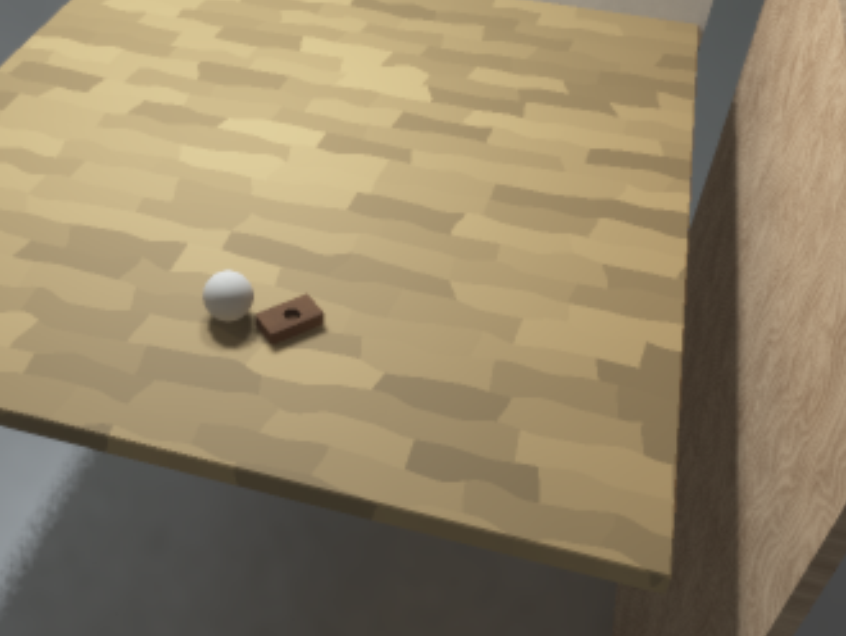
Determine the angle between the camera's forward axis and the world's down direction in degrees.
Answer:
Roughly 46 deg.
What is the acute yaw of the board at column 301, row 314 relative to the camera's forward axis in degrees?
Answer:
Roughly 51 deg.
